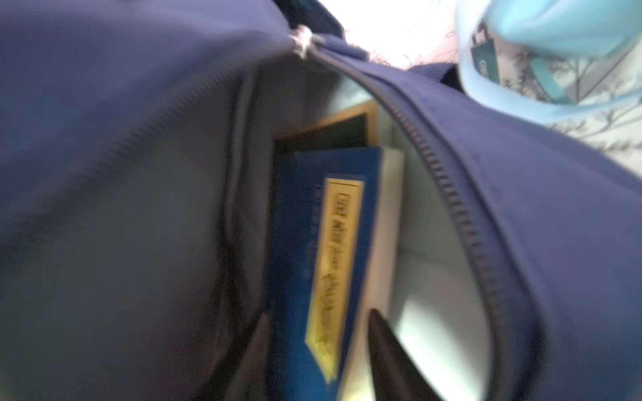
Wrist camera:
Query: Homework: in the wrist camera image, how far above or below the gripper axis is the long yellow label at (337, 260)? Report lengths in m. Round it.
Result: up: 0.01
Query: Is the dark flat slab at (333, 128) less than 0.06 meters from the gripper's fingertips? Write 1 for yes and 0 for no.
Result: 0
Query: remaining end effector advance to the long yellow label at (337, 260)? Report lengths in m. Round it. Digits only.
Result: 0.02
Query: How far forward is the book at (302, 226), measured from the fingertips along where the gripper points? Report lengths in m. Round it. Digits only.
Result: 0.05
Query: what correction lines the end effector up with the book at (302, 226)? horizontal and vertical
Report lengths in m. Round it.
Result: left: 0.01; up: 0.01
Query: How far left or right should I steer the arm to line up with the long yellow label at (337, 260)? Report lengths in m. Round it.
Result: right: 0.01
